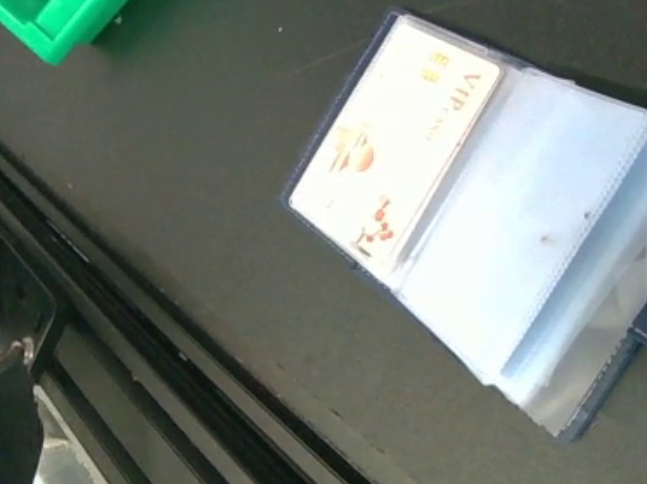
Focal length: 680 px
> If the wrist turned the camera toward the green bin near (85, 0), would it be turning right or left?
left
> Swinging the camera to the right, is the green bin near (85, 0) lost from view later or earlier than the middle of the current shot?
earlier
